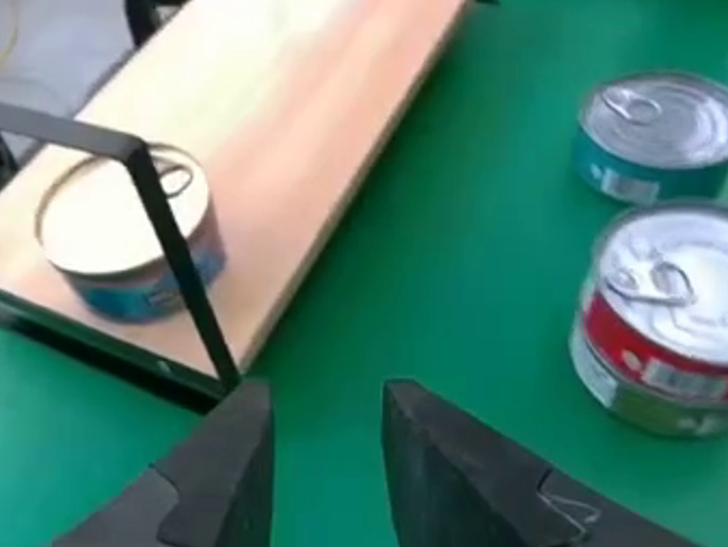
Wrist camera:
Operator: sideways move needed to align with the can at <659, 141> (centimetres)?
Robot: right by 20.2
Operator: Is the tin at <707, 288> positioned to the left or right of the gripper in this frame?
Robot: right
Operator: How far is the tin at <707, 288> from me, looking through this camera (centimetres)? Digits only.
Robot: 27.9
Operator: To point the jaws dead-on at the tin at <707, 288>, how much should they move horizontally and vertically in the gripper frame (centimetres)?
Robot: right by 16.7 and down by 4.1
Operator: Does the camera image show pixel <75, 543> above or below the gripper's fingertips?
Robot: below
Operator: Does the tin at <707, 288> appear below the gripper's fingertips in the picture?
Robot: no
